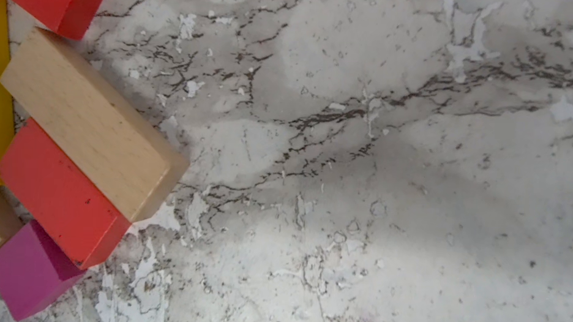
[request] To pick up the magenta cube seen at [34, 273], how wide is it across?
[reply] 3.3 cm
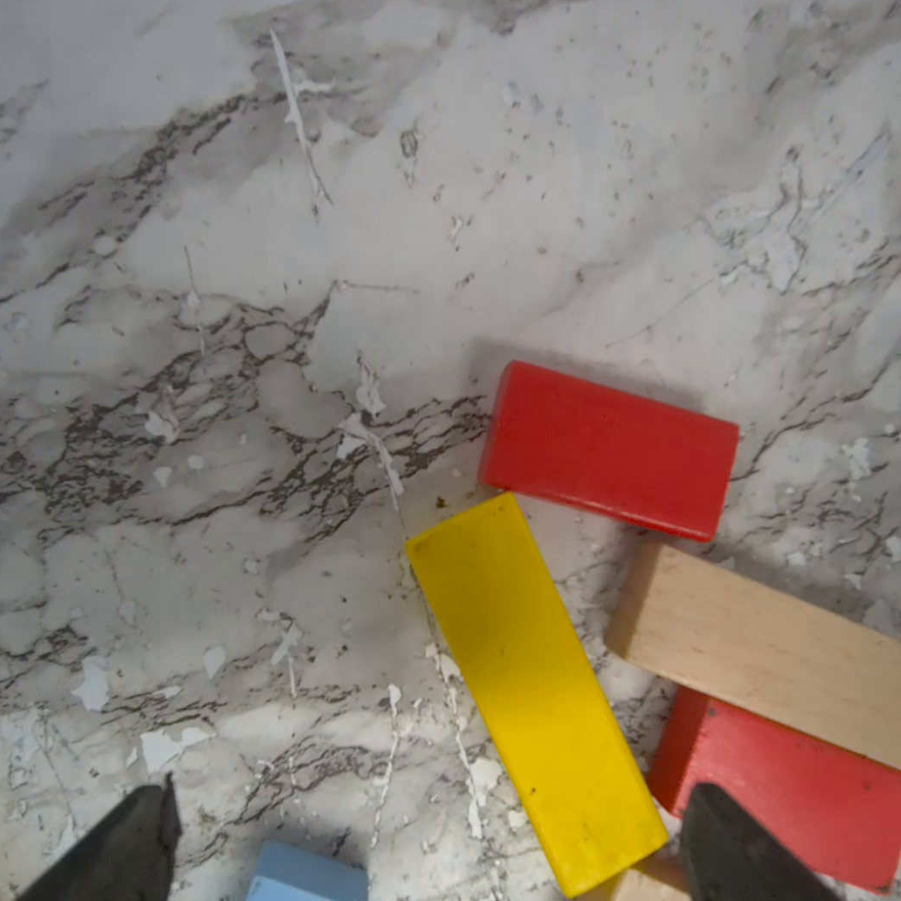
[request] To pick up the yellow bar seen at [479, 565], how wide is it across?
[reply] 2.9 cm
